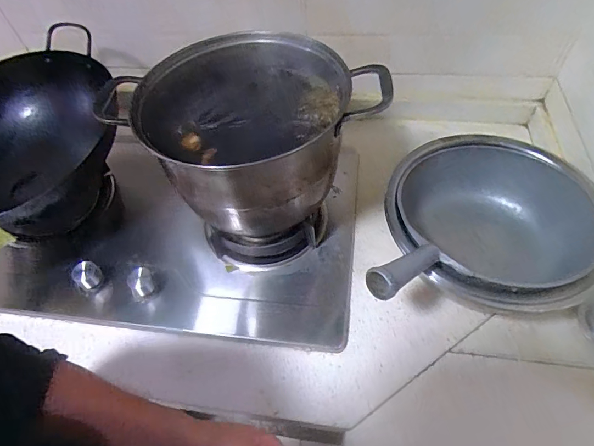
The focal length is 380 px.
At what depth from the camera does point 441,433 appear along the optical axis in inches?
18.46

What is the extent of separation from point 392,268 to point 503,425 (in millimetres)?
247

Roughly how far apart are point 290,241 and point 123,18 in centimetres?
52.9

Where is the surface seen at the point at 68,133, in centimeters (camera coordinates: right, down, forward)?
(-40.3, -15.8, 67.7)

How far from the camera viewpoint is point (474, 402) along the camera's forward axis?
1.601ft

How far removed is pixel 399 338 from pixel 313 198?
0.229 metres

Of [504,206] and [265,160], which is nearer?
[265,160]

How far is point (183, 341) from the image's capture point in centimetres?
54.5

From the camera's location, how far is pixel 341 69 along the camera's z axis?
1.698 ft

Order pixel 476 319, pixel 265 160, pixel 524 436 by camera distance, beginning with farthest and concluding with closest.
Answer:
pixel 476 319 → pixel 524 436 → pixel 265 160

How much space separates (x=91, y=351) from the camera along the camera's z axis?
1.803 feet

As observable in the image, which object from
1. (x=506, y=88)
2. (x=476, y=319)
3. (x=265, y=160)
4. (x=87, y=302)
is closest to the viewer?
(x=265, y=160)

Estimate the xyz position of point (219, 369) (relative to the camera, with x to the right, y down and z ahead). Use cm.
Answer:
(-10.5, 19.8, 51.9)

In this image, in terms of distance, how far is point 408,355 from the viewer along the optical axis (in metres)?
0.522

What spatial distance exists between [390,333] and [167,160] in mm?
374

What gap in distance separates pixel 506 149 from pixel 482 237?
0.462ft

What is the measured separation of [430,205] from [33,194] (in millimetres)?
684

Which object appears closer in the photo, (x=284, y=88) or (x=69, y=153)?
(x=284, y=88)

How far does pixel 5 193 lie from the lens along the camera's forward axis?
0.677 meters

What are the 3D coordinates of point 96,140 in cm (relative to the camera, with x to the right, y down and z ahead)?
(-34.6, -14.3, 66.1)

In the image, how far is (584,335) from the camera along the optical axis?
20.78 inches

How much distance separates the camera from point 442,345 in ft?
1.727

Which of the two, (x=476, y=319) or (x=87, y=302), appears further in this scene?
(x=87, y=302)
